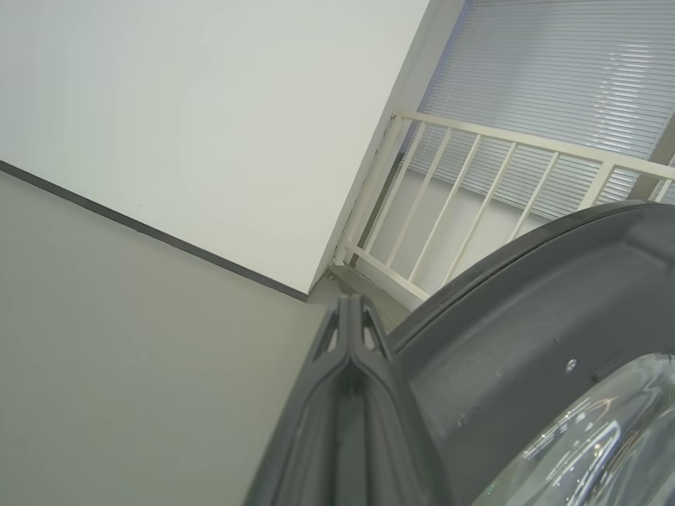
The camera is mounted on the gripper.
**Question:** Tell me the distance between the spot at (491, 95) and the spot at (204, 72). Answer in meters. Round it.
**Answer:** 1.1 meters

**Question:** Depth to the spot at (599, 37), please. Answer in meters. Round it.
**Answer:** 1.1 meters

**Question:** Does the spot at (491, 95) lie farther from the camera than the spot at (672, 62)? (yes/no)
**Answer:** Yes

**Question:** quick check: the spot at (405, 256) or the spot at (204, 72) closer to cam?
**Answer:** The spot at (204, 72)

**Question:** Find the real distance, not the image one, between the spot at (406, 239) and the spot at (672, 62). Answer in meters. Round it.
**Answer:** 1.1 meters

**Question:** How far off is the spot at (370, 249) from whoever took this picture? Answer in meters. Round it.
**Answer:** 1.6 meters

**Question:** Next, the distance between the spot at (599, 37) and the spot at (405, 256). Answer in meters. Round it.
**Answer:** 1.1 meters

